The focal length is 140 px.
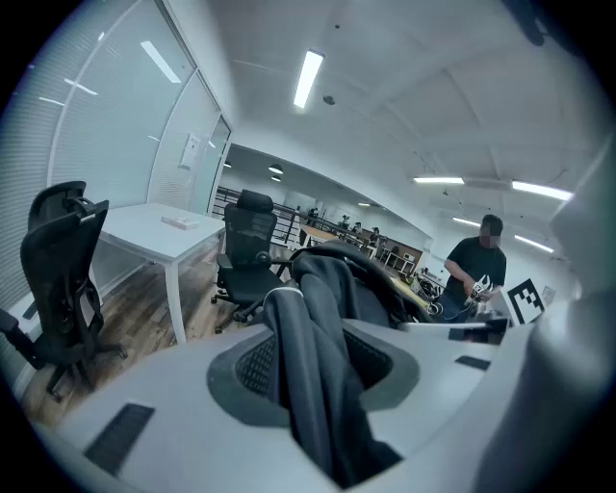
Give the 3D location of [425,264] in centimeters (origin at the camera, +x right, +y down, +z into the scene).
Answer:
(485.9, 72.7, 497.2)

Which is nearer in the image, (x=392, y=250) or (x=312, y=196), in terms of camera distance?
(x=312, y=196)

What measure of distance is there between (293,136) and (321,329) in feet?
12.957

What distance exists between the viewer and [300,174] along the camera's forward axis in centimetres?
469.6

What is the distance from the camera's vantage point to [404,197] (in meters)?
3.982

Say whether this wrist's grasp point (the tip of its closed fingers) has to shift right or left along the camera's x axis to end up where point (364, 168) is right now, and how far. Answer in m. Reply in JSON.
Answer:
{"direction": "right", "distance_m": 1.519}

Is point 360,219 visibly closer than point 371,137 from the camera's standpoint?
No

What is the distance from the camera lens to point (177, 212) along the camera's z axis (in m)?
1.122

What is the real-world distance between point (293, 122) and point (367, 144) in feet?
6.345

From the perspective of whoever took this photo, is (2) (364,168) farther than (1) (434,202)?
No

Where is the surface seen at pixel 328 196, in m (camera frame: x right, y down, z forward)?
(0.789, -1.842, 5.177)

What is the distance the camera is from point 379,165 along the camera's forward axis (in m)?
3.448

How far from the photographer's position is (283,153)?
310.6cm

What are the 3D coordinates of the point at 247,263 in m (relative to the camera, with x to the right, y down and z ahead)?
(-0.555, 0.157, 1.295)

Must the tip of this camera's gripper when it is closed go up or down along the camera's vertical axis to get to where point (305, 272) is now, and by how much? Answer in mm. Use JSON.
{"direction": "up", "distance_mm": 33}

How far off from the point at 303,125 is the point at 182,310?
13.279 feet

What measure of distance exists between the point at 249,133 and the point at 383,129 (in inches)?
128.44

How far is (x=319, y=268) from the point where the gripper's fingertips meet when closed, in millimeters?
37

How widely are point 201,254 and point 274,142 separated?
2.909 meters

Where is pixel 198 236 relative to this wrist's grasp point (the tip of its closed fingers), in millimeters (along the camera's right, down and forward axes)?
(-708, -120, 700)

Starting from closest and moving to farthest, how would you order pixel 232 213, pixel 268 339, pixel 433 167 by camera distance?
1. pixel 268 339
2. pixel 232 213
3. pixel 433 167

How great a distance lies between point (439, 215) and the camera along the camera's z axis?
14.526 ft

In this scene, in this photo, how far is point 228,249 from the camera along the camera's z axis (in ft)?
3.752

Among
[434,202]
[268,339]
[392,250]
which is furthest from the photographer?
[392,250]

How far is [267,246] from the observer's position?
1398 mm

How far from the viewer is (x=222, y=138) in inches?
92.13

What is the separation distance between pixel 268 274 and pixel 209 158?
2.577m
